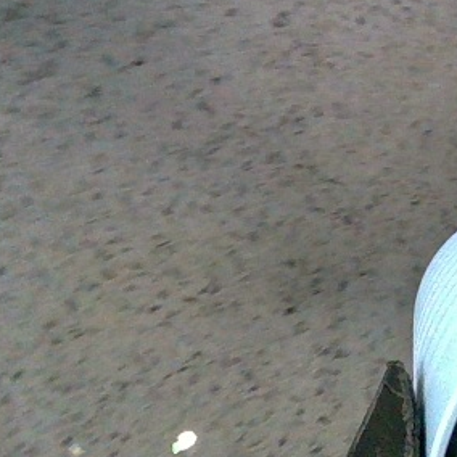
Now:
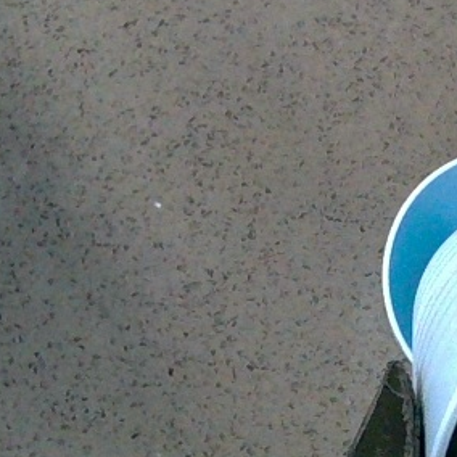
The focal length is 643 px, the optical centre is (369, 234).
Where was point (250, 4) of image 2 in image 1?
out of view
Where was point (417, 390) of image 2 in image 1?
on the gripper
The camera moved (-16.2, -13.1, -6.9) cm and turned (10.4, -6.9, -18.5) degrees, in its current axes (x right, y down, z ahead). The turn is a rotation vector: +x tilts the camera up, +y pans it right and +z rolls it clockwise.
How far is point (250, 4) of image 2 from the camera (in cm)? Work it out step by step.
Match in image 1: out of view, so can't triangulate
Depth ≈ 27.5 cm
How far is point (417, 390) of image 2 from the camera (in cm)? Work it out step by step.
Match in image 1: it moves with the camera, so can't triangulate
Depth ≈ 9.5 cm
